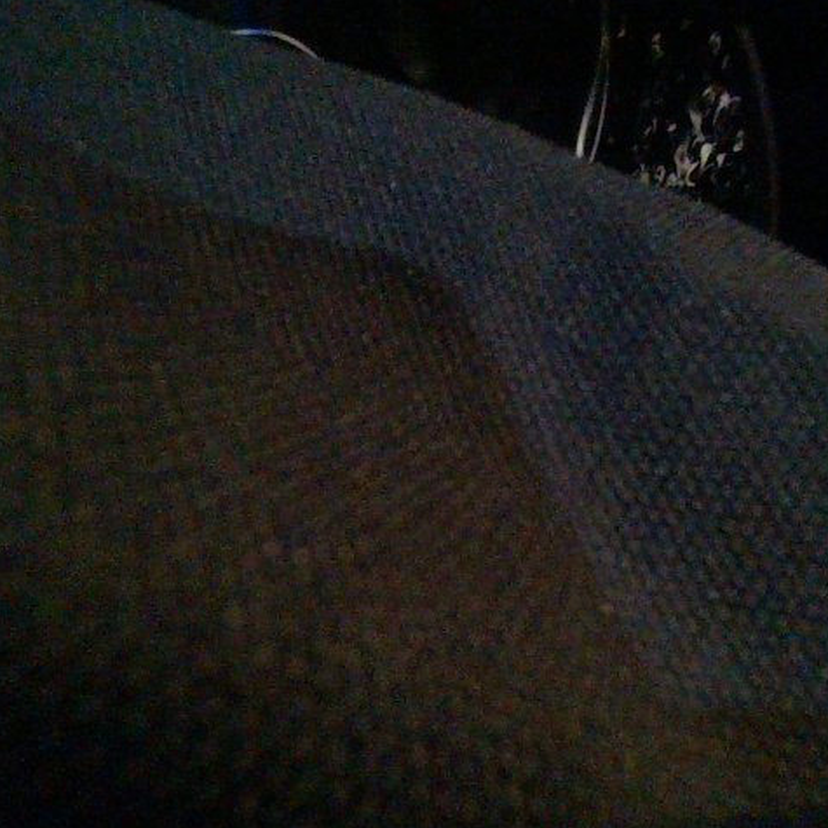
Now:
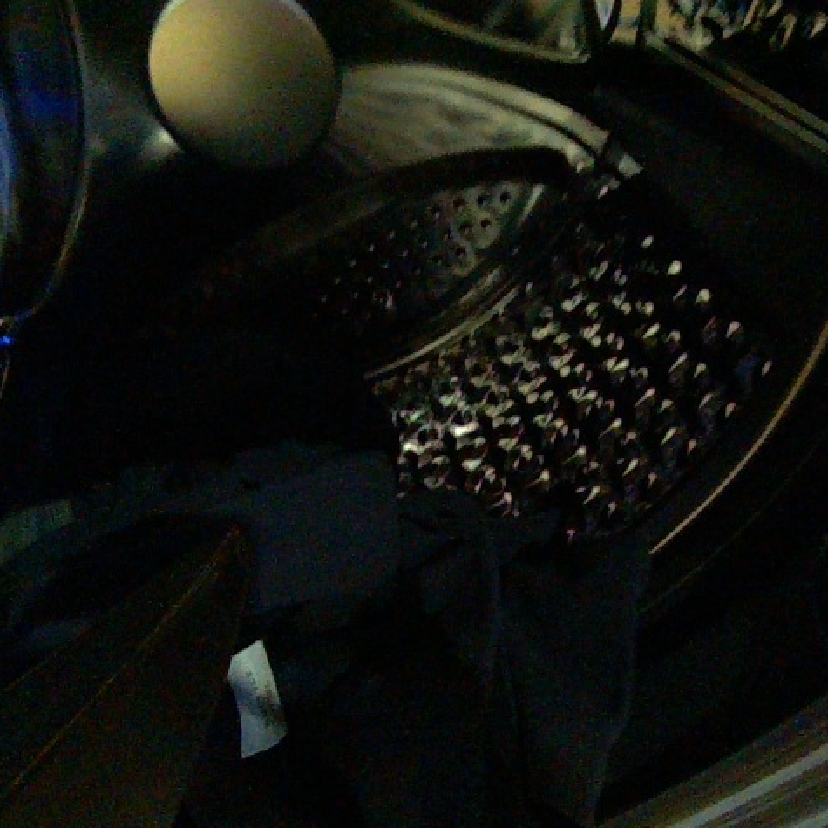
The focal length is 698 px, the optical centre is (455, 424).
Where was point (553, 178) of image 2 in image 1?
hidden
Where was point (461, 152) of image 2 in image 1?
hidden
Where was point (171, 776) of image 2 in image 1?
on the gripper
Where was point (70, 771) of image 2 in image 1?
on the gripper
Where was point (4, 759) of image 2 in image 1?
on the gripper
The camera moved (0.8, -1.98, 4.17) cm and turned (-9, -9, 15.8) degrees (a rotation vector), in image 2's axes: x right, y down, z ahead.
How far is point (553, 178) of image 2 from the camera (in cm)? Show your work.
In image 1: hidden, so can't triangulate
Depth by eye: about 55.2 cm
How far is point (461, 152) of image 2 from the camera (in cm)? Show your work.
In image 1: hidden, so can't triangulate
Depth by eye: about 51.6 cm
